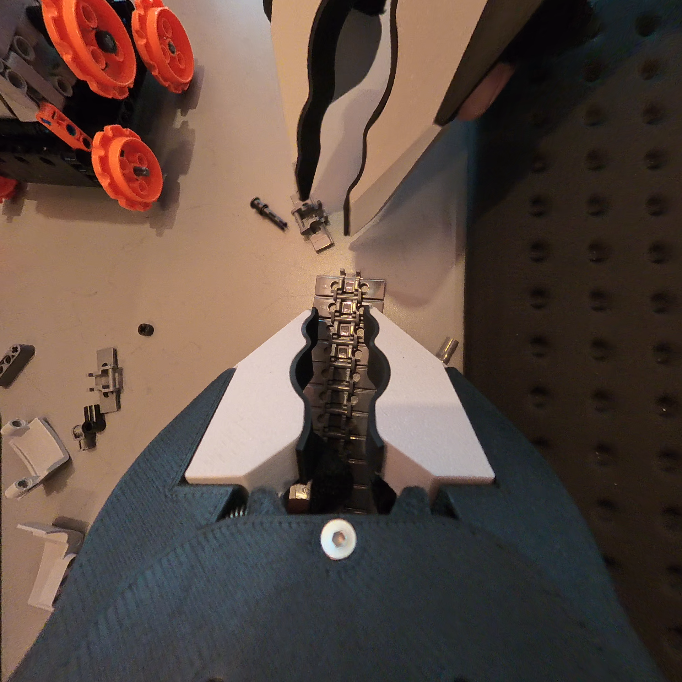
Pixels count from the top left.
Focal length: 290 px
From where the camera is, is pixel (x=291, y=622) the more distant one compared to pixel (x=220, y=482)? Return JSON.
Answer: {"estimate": false}
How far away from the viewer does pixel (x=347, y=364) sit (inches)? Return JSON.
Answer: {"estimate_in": 6.0}
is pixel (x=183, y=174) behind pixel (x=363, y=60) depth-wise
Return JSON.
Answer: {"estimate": true}
